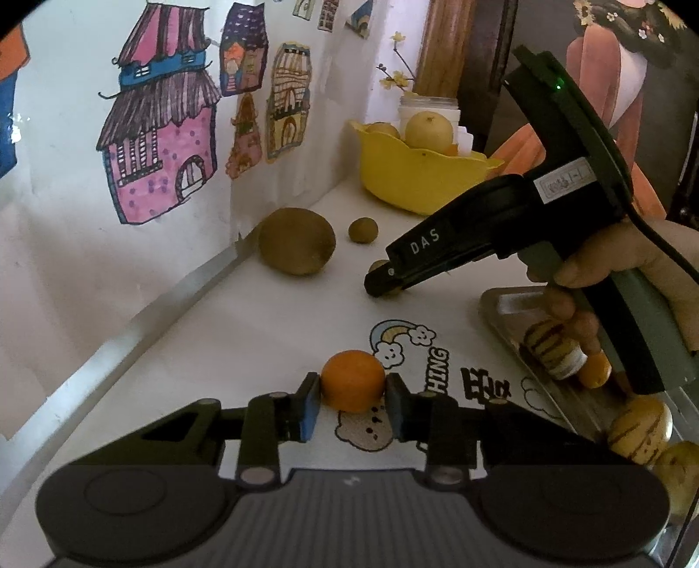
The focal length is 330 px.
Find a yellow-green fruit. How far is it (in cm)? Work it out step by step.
Position in the image: (297, 241)
Edge pixels: (258, 241), (335, 241)
Size in the image = 335 - 258 = 77 px
True size: about 6.0 cm
Depth = focal length * true size / size in the image = 330 * 6.0 / 77 = 25.7 cm
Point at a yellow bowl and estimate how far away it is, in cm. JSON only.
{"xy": [413, 180], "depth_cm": 36.5}
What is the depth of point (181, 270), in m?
0.166
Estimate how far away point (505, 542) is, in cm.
3.6
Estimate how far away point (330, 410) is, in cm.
16.3
